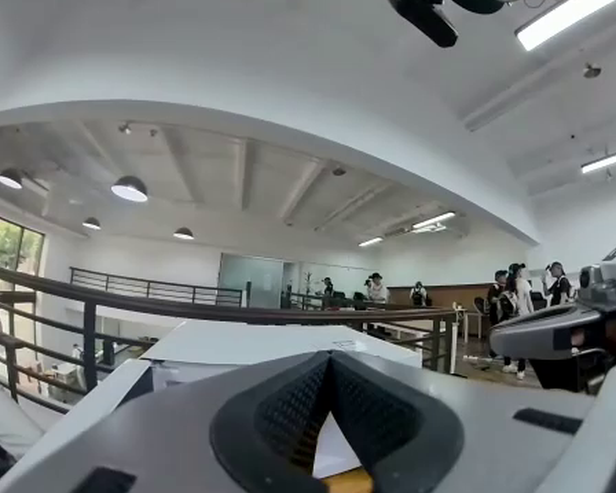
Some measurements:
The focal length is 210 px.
Estimate depth: the spot at x=314, y=114. Give it in cm. No need to be exact.
approximately 138 centimeters
whether the spot at x=458, y=133 is farther from the viewer than the microwave at x=249, y=344
Yes or no?
yes
Estimate the distance between the camera and the spot at x=217, y=217. Give it in cm. No need to be exact.
approximately 520 centimeters
